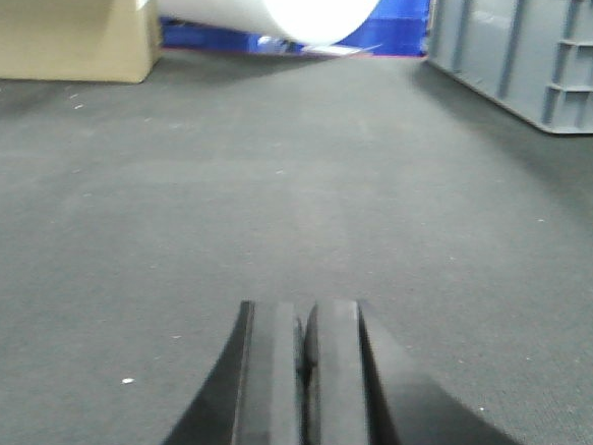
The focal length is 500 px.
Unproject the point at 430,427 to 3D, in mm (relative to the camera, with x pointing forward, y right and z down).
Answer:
(69, 18, 27)

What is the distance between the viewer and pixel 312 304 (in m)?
0.394

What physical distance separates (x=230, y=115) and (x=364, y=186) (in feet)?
1.024

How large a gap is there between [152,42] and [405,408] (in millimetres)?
1093

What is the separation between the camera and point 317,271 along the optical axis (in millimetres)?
435

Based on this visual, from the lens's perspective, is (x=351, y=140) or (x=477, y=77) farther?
(x=477, y=77)

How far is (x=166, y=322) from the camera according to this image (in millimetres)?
375

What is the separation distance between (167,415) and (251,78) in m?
0.811

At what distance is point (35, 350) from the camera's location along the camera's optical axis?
34.8 cm

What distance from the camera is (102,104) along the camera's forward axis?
83.8cm

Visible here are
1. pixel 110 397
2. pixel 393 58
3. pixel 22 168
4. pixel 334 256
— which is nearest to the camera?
pixel 110 397

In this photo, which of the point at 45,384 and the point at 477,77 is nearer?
the point at 45,384

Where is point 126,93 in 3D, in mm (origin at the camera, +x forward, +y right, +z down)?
(895, -302, -230)

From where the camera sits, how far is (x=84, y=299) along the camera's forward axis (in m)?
0.396

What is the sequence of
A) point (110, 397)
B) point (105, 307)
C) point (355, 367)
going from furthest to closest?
1. point (105, 307)
2. point (110, 397)
3. point (355, 367)

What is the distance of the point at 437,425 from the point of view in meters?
0.069

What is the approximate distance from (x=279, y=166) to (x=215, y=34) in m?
0.785

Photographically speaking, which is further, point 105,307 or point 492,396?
point 105,307

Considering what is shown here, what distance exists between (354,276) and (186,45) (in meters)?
1.035

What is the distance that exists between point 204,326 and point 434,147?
456 millimetres

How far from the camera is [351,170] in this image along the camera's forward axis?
624mm

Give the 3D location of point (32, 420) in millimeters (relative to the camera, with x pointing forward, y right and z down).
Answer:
(300, -152, 113)

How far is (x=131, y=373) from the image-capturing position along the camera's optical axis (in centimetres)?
33.2
